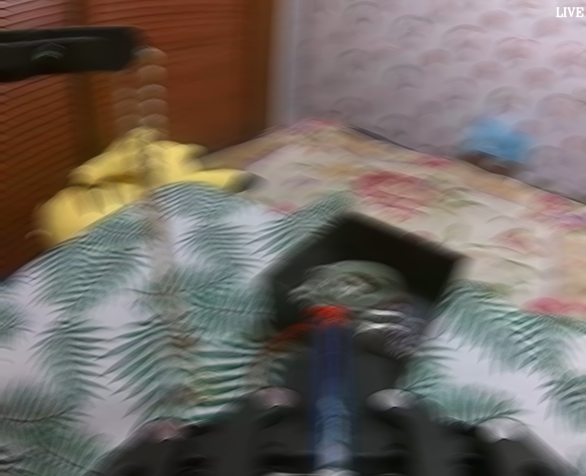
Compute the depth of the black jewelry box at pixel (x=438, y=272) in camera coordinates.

11.7 in

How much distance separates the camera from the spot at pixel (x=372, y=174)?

48.1 in

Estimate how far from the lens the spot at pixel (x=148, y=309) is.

12.2 in

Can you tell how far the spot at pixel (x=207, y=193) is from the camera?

19.4 in

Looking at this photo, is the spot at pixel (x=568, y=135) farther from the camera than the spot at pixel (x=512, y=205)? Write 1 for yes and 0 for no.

1

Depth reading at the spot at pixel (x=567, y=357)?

9.5 in

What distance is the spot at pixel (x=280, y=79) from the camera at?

91.7 in

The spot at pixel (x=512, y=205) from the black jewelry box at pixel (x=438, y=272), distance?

40.2 in

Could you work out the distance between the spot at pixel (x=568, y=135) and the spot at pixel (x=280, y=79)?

76.3 in

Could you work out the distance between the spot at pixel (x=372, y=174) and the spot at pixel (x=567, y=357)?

41.0 in

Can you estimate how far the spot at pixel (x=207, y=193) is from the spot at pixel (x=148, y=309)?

8.9 in

